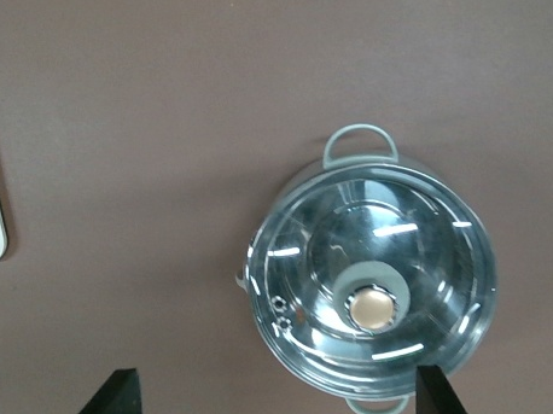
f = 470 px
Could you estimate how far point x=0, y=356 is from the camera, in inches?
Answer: 26.6 inches
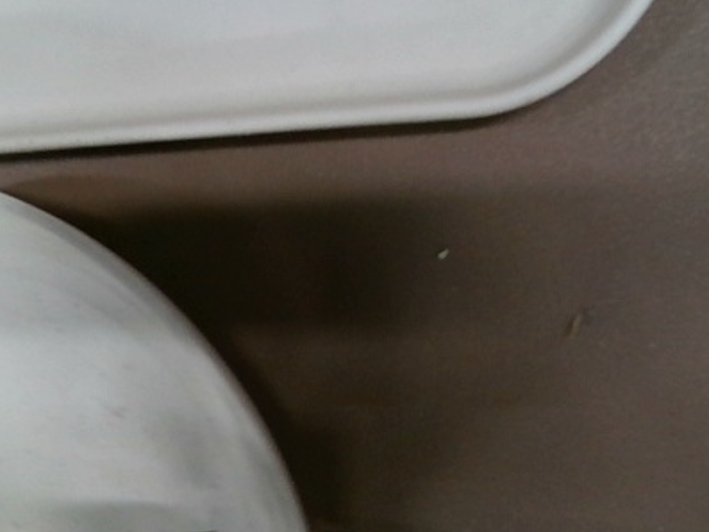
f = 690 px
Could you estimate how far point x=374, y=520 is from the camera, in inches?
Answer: 6.1 inches
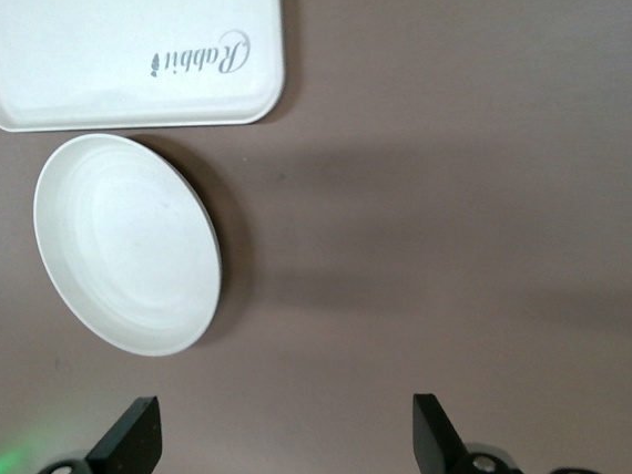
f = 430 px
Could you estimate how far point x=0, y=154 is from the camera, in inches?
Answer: 16.3 inches
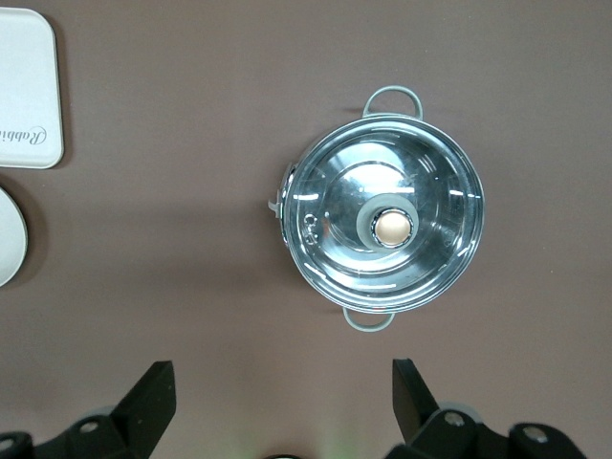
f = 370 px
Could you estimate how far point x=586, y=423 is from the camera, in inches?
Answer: 25.1 inches
